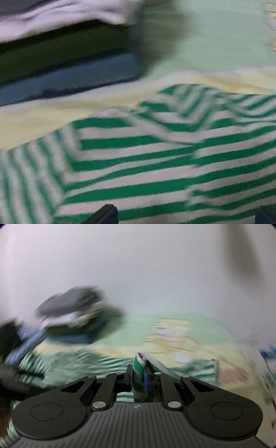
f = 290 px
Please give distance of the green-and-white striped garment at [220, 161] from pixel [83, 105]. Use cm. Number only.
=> 17
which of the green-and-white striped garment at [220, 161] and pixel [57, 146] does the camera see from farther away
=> pixel [57, 146]
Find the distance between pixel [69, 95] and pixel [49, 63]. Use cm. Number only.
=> 5
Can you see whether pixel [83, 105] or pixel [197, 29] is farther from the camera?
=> pixel [197, 29]
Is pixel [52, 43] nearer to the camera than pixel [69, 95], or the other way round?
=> pixel [52, 43]
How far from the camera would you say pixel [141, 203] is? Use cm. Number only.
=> 21
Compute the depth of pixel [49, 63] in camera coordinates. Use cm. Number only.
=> 31
